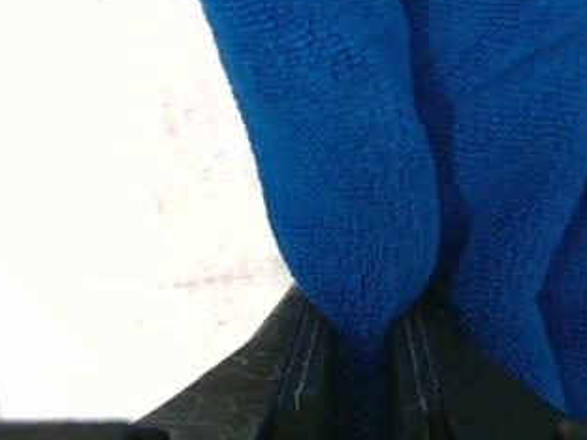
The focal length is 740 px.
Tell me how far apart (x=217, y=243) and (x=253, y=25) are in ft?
0.270

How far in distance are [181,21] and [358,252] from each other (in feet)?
0.264

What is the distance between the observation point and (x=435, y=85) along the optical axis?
0.397 ft

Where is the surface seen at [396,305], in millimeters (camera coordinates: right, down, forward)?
(16, 13, 116)

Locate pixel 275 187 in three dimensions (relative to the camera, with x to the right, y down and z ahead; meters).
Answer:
(-0.003, -0.005, 0.117)

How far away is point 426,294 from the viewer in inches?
5.05

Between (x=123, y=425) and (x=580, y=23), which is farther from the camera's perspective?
(x=580, y=23)

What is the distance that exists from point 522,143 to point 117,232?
0.114 m

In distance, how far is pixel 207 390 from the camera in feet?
0.298

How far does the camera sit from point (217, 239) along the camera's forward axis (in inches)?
7.19

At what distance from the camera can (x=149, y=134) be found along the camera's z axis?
0.182 metres

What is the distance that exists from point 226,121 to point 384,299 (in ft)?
0.235

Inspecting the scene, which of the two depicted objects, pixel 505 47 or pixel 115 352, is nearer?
pixel 505 47

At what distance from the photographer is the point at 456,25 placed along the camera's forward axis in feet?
0.384

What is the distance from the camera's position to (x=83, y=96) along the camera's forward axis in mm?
187

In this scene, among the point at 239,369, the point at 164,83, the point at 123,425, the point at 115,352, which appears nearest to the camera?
the point at 123,425

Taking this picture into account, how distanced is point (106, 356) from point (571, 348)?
0.129m

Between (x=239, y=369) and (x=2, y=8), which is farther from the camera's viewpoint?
(x=2, y=8)

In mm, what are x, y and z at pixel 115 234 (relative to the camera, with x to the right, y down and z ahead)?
(-45, 4, 197)

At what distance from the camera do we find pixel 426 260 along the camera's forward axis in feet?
0.384

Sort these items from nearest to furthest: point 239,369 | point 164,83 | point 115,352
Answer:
point 239,369
point 164,83
point 115,352

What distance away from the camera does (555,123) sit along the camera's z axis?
0.391 feet

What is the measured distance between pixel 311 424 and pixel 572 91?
0.070m
